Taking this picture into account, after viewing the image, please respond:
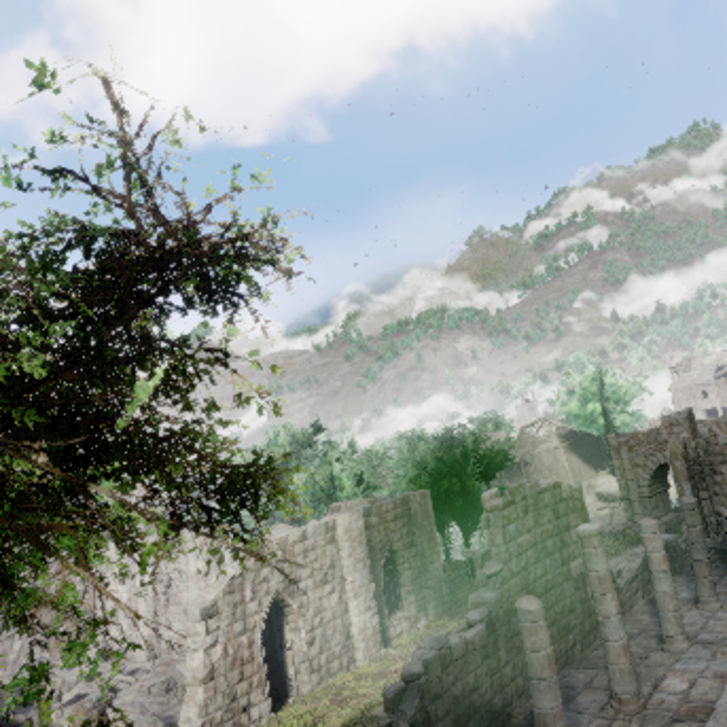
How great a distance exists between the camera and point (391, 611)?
34.4 m

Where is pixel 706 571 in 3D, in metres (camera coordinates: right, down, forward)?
(10.80, 6.44, 20.82)

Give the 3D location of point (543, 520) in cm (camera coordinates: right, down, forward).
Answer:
(525, 442, 1943)

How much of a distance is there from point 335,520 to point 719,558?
15391 millimetres

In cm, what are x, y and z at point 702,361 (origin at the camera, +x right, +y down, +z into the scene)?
(4022, -18, 7615)

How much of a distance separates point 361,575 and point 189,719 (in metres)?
8.42

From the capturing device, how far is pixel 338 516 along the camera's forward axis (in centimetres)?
3034

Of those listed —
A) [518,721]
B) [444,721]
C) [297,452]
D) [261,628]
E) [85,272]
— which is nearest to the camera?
[85,272]

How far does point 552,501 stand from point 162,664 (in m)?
25.8

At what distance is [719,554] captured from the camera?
25.6m

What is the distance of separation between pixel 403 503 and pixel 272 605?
26.3ft

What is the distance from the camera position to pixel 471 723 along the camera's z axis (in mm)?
15491

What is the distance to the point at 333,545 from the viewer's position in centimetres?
2978

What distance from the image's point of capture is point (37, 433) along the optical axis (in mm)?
4727

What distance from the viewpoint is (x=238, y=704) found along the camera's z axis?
25243 millimetres

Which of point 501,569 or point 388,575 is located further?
point 388,575

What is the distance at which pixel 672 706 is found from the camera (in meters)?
15.3

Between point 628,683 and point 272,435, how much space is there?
42.0 meters

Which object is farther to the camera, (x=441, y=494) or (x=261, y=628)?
(x=441, y=494)

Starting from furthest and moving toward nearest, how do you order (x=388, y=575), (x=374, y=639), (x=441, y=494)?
(x=441, y=494) → (x=388, y=575) → (x=374, y=639)

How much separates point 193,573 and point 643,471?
25754mm

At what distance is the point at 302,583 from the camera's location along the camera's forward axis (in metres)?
28.2

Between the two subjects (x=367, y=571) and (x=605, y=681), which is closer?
(x=605, y=681)
